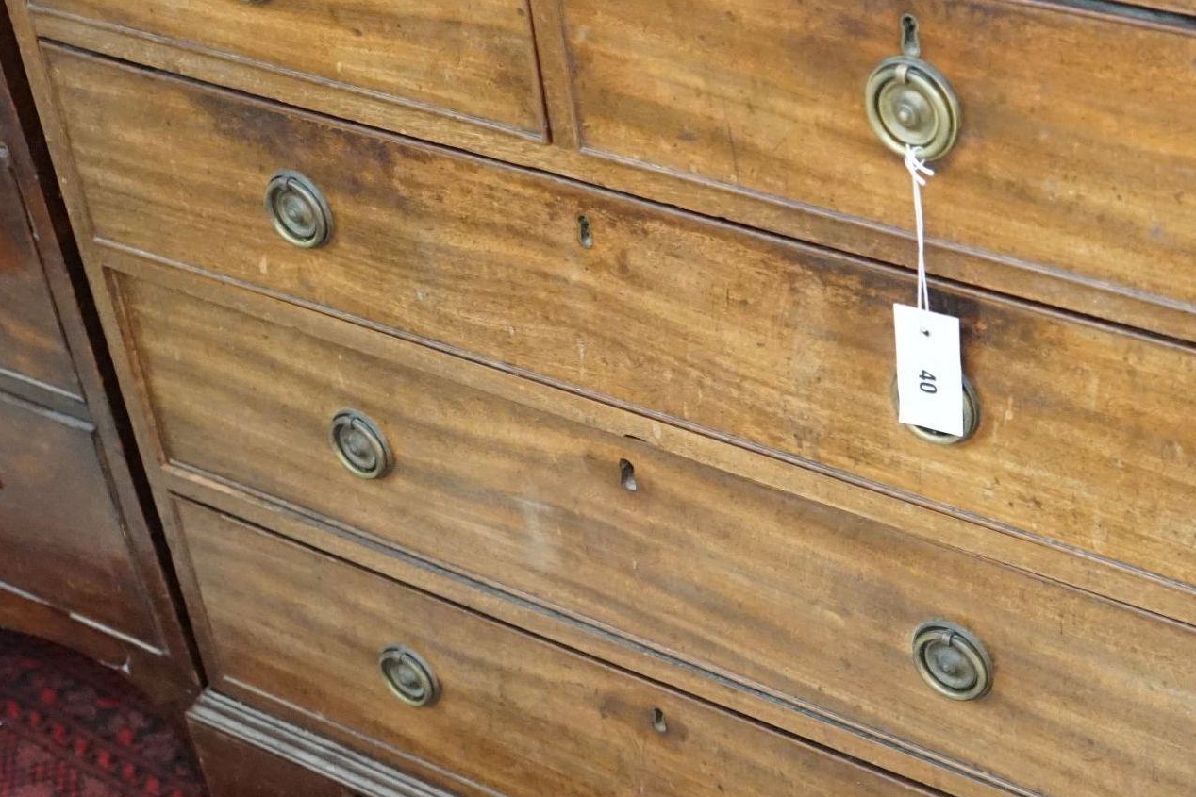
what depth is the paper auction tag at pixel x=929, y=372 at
Somewhere near 1.97m.
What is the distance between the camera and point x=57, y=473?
Somewhere near 2.64m.
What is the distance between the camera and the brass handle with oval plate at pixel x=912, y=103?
Maybe 1.86m.
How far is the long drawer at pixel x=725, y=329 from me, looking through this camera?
The depth is 2.06m.
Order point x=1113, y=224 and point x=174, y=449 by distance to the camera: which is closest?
Point x=1113, y=224 sits closer.
